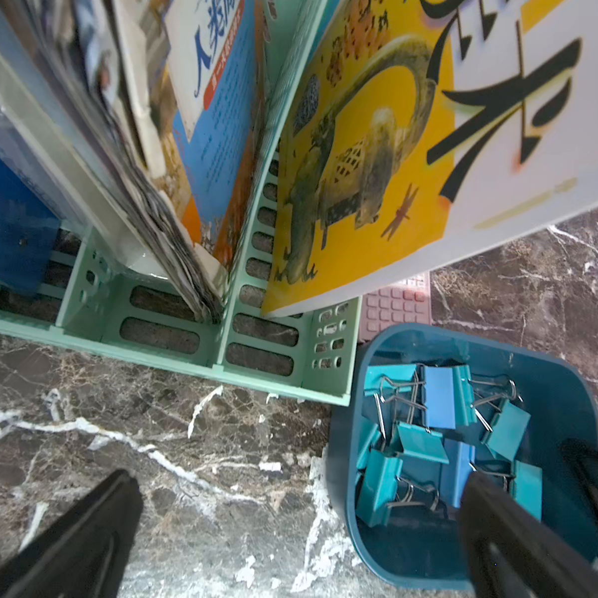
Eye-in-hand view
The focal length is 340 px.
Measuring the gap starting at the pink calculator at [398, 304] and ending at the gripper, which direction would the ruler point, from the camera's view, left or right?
Left

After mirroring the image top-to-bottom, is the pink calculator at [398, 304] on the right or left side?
Right

